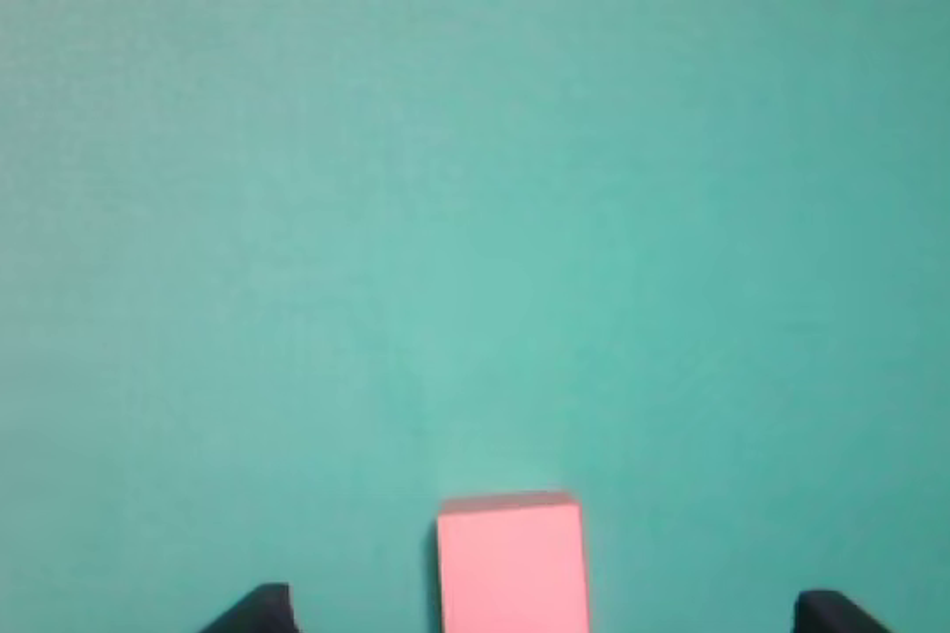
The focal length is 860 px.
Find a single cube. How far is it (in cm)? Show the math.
Position in the image: (514, 581)
Edge pixels: (436, 585), (589, 574)
Apparent size = √((589 − 436)² + (585 − 574)²) = 153 px
True size ≈ 3.1 cm
Depth = focal length × true size ÷ apparent size = 860 × 3.1 ÷ 153 = 17.4 cm
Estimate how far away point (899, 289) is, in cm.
21.0
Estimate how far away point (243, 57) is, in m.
0.200
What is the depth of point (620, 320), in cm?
20.5
